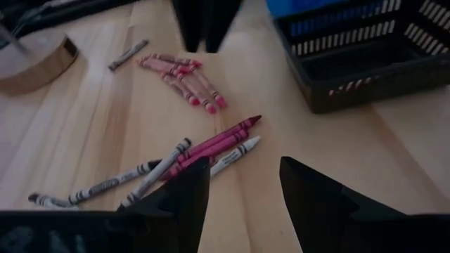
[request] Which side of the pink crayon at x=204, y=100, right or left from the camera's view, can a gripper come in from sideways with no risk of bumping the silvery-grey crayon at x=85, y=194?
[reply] Right.
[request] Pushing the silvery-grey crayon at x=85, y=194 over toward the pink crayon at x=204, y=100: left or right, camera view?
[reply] Right.
